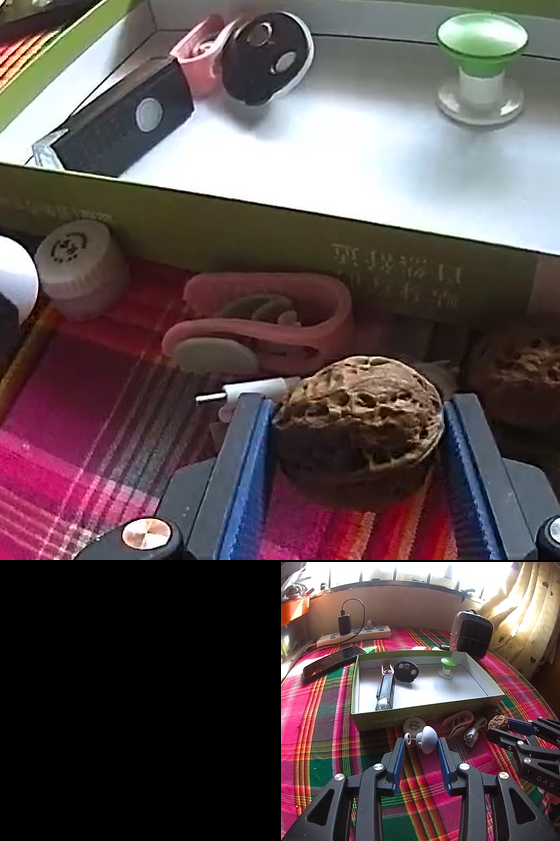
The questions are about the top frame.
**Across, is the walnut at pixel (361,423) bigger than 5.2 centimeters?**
no

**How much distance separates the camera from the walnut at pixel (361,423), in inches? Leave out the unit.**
4.1

